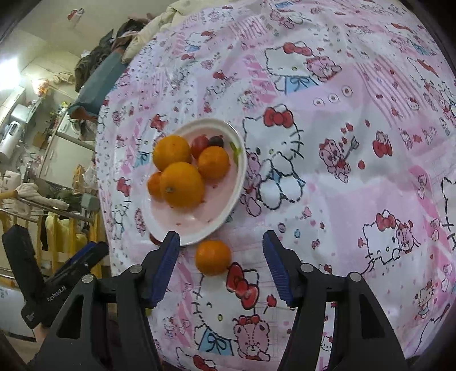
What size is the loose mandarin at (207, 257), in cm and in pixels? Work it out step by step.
Physical span ≈ 4.2 cm
Opposite edges: (194, 257), (232, 257)
Span in the image = 232 - 194 = 38 px
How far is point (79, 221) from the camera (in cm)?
169.4
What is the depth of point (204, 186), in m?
0.255
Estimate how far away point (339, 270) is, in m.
0.123
